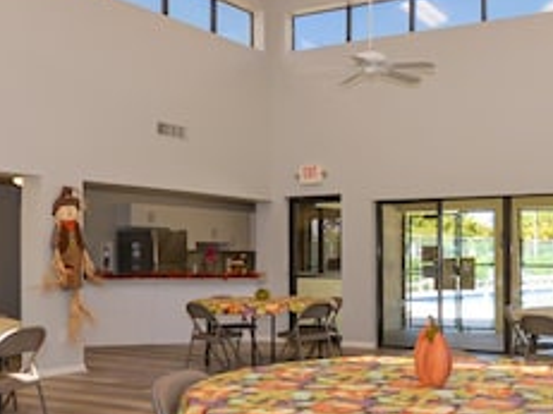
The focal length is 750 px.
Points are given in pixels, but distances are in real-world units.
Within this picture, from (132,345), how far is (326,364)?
798 centimetres

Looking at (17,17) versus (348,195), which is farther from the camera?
(348,195)

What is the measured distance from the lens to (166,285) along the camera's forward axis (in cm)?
1102

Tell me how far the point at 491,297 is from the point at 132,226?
5.97m

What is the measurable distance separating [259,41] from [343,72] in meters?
1.72

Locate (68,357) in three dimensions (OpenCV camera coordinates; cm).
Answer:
(-224, 170, 886)

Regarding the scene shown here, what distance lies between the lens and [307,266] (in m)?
11.5

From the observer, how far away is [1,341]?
5.27m

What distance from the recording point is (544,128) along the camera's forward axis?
9.03m

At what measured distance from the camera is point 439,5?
33.4 feet

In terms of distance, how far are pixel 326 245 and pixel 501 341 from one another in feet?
10.1

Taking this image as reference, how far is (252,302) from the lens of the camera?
8.38 metres

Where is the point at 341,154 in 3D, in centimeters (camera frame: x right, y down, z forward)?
(98, -74, 1088)

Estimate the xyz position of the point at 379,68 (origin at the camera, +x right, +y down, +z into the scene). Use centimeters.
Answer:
(105, -136, 740)

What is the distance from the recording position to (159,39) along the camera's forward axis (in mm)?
10169

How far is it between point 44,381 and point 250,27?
6151 mm

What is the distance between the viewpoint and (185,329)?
11142 millimetres

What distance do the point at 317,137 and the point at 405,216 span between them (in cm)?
179

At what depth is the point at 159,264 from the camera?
1165 cm
